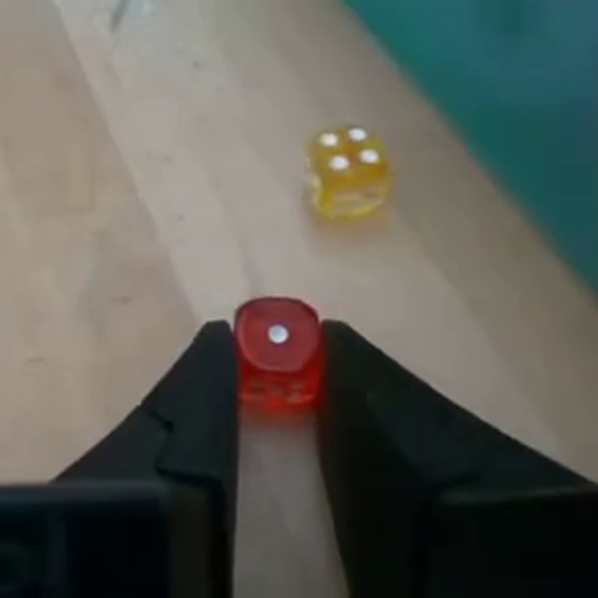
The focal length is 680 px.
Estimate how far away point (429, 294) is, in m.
0.130
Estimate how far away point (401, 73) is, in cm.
16.2
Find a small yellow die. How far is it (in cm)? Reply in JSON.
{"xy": [349, 172], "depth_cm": 13.4}
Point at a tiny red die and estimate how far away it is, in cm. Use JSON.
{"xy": [274, 357], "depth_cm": 10.2}
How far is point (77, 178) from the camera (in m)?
0.150
